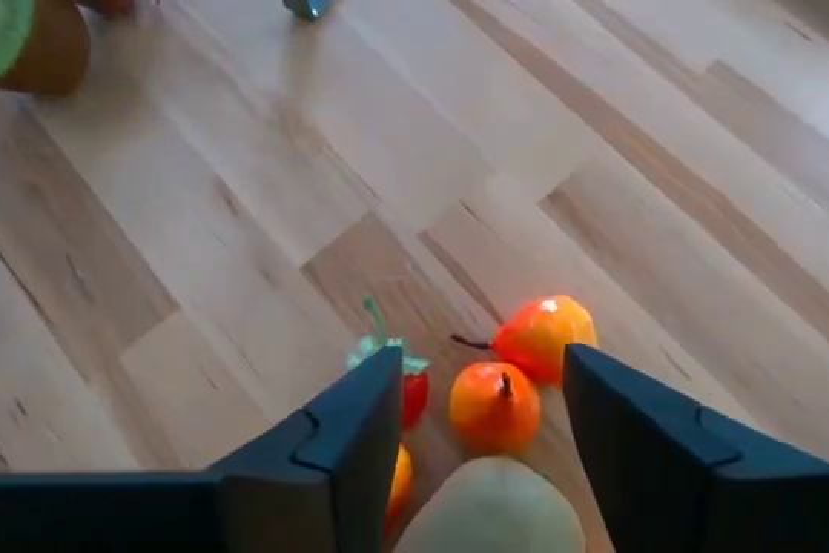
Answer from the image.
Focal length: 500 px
Need the left-right offset of the orange fruit near [493, 401] wrt the fingertips.
Answer: Measured sideways from the fingers, the position of the orange fruit near [493, 401] is 0.4 centimeters right.
how about the orange fruit near [493, 401], up or down from the tool axis in the gripper cam?
Answer: In image space, the end effector points at the orange fruit near [493, 401] after moving down.
How far forward along the gripper's axis does the orange fruit near [493, 401] sit relative to the gripper's fingertips?
Answer: Ignoring sideways offset, the orange fruit near [493, 401] is ahead of the fingertips along the gripper's pointing direction by 3.4 centimeters.
